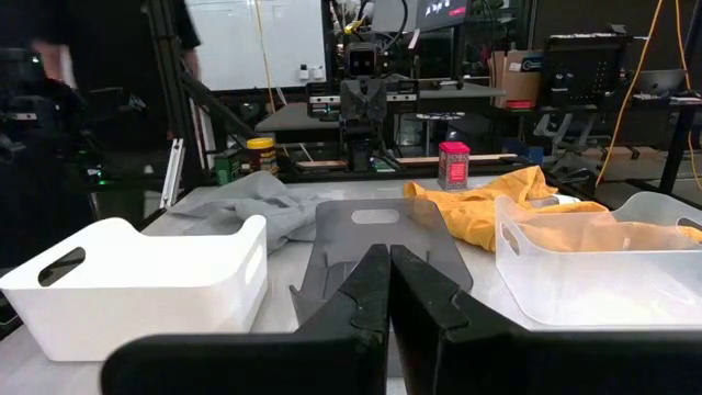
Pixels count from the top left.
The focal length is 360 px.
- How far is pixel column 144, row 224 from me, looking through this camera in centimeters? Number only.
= 60.3
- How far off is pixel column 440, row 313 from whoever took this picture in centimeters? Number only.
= 6.5
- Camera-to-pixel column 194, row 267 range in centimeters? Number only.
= 41.1
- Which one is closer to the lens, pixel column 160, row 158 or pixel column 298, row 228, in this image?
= pixel column 298, row 228
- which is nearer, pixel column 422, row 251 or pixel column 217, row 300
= pixel column 217, row 300
